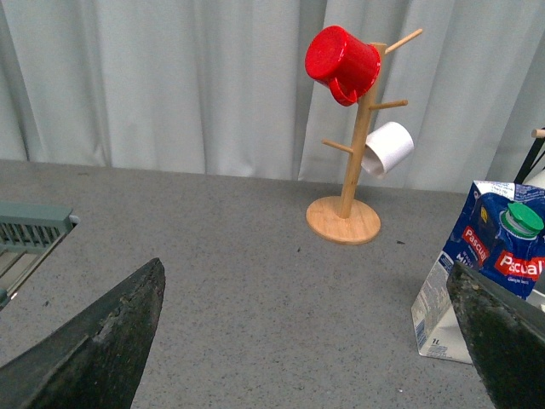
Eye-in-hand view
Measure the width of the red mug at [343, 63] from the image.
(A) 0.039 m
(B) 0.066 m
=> B
